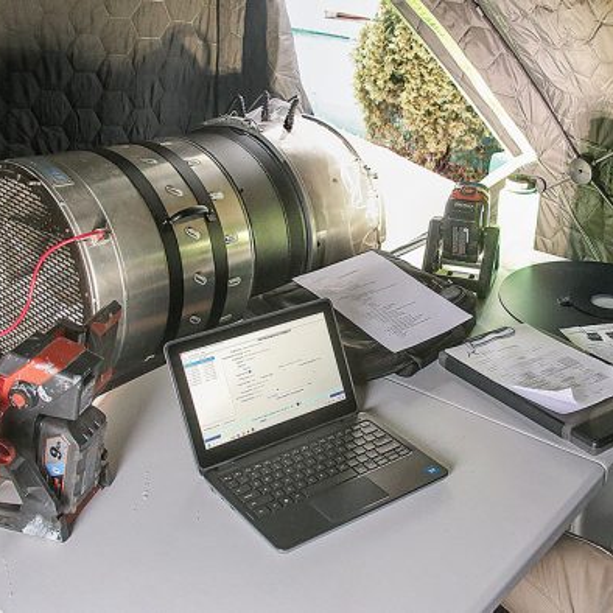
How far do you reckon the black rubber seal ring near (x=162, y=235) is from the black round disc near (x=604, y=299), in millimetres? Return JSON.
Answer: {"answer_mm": 754}
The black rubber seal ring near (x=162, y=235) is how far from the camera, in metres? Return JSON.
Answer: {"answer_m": 1.713}
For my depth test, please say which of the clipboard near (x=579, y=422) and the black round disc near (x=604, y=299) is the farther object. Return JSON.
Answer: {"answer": "black round disc"}
